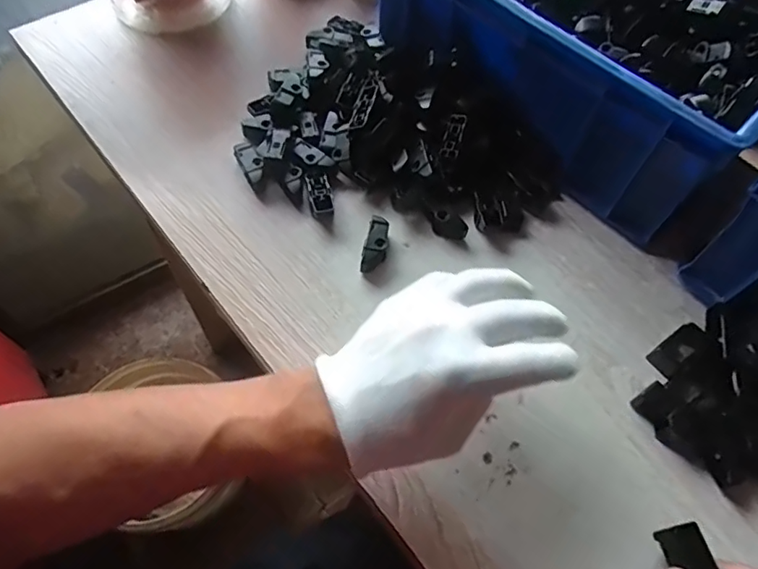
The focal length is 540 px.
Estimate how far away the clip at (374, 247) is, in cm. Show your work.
Edges: (380, 216), (369, 273)
Actual span: about 4.6 cm
Span in the image = sqrt((380 - 369)^2 + (273 - 216)^2) = 58 px
Depth = focal length * actual span / span in the image = 540 * 4.6 / 58 = 42.8 cm
